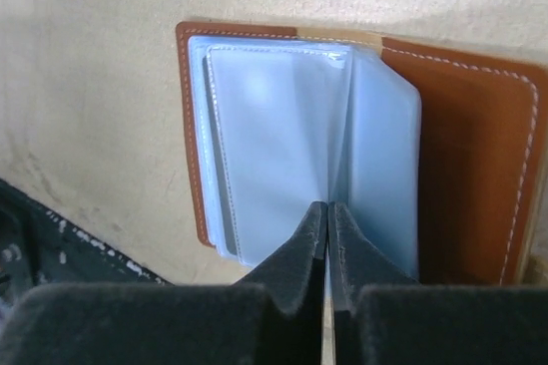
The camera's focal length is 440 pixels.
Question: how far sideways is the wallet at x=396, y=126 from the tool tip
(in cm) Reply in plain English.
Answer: The side-to-side move that centers the gripper on the wallet at x=396, y=126 is 2.0 centimeters right.

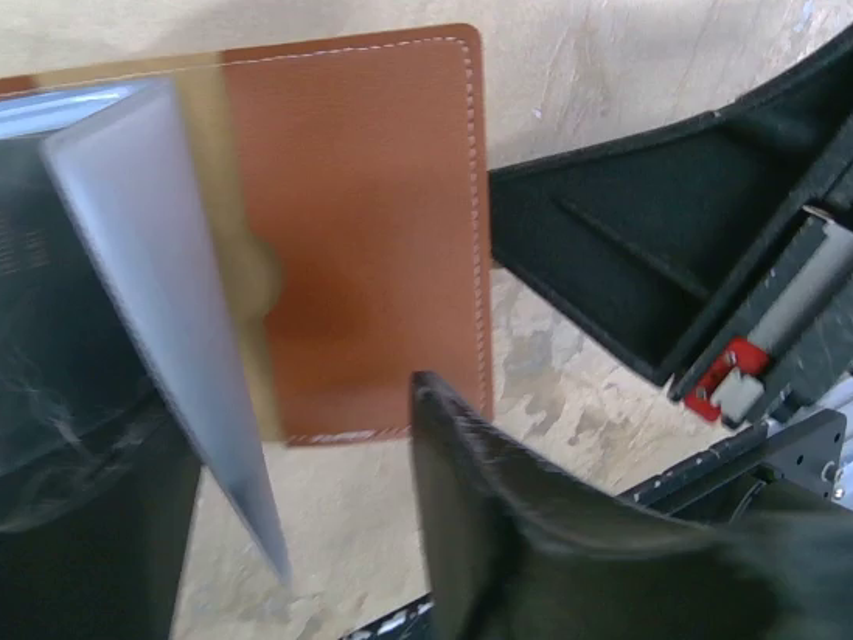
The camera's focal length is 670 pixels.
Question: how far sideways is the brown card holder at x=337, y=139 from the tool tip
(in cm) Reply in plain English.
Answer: The side-to-side move that centers the gripper on the brown card holder is 0.7 centimeters right.

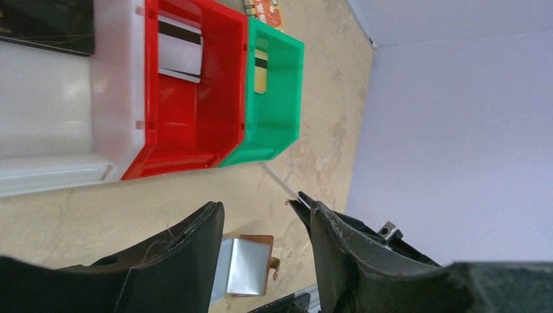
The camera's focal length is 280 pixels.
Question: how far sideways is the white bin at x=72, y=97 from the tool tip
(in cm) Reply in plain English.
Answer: The side-to-side move that centers the gripper on the white bin is 18.2 centimeters left.

